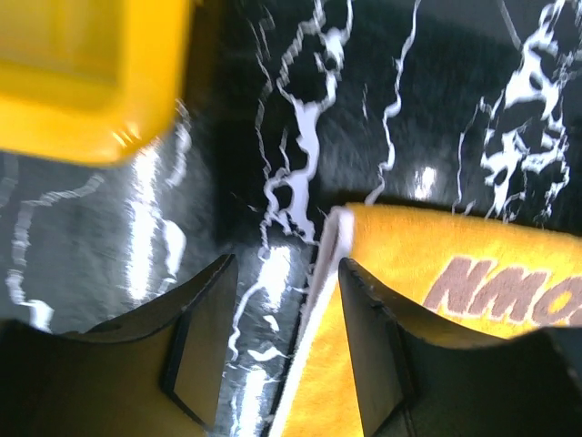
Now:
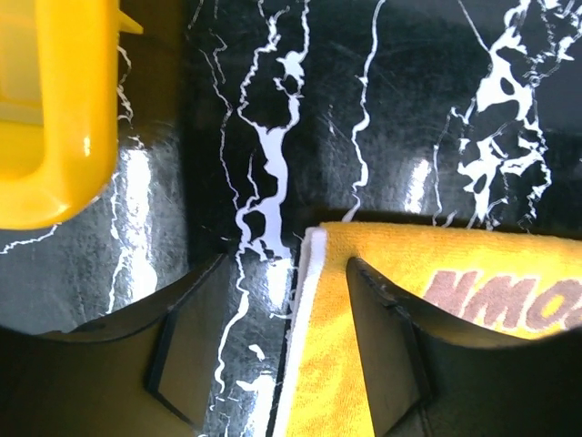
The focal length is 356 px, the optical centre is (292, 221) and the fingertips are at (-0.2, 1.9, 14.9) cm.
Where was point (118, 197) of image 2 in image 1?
[156, 156]
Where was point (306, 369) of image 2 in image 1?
[318, 343]
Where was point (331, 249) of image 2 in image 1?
[358, 228]
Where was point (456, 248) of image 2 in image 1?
[474, 236]
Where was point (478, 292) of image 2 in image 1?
[490, 282]
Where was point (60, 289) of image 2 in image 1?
[94, 244]
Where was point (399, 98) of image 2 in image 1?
[431, 85]
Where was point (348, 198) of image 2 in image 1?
[374, 178]
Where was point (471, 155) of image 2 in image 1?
[495, 146]
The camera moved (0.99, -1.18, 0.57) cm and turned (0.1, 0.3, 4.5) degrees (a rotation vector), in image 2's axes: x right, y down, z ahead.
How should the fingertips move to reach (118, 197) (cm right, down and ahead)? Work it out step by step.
Match in image 1: (156, 156)
Lens distortion: small
Corrected for the turn = (156, 156) rotated by (-0.1, -0.3, -4.5) degrees = (149, 167)
Parallax in x = 149 - 118 = 31 px
Pixels from centre = 149 - 292 = -143 px
Depth = (focal length · move right - pixels from centre · move ahead) / parallax = (356 · 0.99 - (-143) · 0.57) / 31 = (352.44 - (-81.51)) / 31 = 433.95 / 31 = 14.0 cm
Right of the camera = (x - centre x) · depth / focal length = (118 - 292) · 14.0 / 356 = -6.8 cm
Down from the camera = (y - centre y) · depth / focal length = (197 - 221) · 14.0 / 356 = -0.9 cm
Offset = (right, down, depth) - fingertips = (-6.8, -0.9, 14.0) - (-0.2, 1.9, 14.9) = (-6.6, -2.8, -0.9) cm
Would closing now pinch that exact spot? no
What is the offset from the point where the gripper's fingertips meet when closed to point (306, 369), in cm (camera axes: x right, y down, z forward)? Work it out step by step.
Match in image 1: (318, 343)
Lens distortion: small
Corrected for the turn = (318, 343) rotated by (-0.1, -0.3, -4.5) degrees = (326, 341)
Parallax in y = 341 - 369 = -28 px
Pixels from centre = 341 - 221 = 120 px
Depth = (focal length · move down - pixels from centre · move ahead) / parallax = (356 · (-1.18) - 120 · 0.57) / (-28) = (-420.08 - 68.4) / (-28) = -488.48 / (-28) = 17.4 cm
Right of the camera = (x - centre x) · depth / focal length = (306 - 292) · 17.4 / 356 = 0.7 cm
Down from the camera = (y - centre y) · depth / focal length = (369 - 221) · 17.4 / 356 = 7.2 cm
Offset = (right, down, depth) - fingertips = (0.7, 7.2, 17.4) - (-0.2, 1.9, 14.9) = (0.9, 5.3, 2.5) cm
Would closing now pinch that exact spot? no
